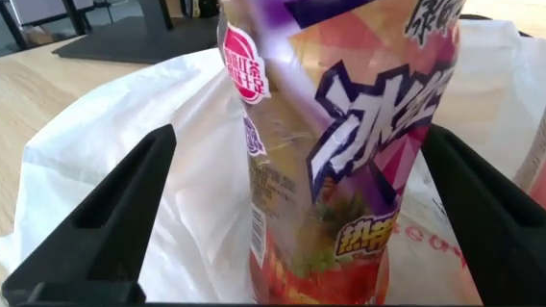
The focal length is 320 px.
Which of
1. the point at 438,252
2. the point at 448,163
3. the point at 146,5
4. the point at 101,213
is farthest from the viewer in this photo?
the point at 146,5

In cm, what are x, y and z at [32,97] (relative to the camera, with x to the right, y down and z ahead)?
(-28.3, -6.6, 36.7)

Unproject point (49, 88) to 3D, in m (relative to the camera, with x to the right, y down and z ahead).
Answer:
(-0.276, -0.081, 0.385)

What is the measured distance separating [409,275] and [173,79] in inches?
6.05

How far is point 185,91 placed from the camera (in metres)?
0.168

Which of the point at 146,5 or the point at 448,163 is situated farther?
the point at 146,5

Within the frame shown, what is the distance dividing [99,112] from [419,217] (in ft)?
0.577

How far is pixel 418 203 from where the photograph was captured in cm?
18.3

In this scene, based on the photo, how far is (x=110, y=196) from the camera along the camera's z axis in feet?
0.274

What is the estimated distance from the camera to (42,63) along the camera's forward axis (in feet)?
1.476

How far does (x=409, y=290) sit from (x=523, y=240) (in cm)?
8.3

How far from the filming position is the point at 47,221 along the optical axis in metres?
0.119

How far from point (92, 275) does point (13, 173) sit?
0.255 metres

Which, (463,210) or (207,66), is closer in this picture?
(463,210)

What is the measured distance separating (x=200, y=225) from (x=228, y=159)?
1.78 inches

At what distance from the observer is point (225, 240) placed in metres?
0.168

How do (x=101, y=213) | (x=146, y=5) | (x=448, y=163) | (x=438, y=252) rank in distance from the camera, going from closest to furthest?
(x=101, y=213)
(x=448, y=163)
(x=438, y=252)
(x=146, y=5)

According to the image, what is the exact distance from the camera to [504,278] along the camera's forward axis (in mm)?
77

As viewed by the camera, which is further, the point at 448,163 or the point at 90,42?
the point at 90,42

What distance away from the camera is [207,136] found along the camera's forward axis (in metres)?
0.183

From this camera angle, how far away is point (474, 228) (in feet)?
0.293

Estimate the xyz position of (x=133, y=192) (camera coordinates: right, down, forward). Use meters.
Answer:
(-0.037, 0.010, 0.084)

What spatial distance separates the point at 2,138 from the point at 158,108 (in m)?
0.243
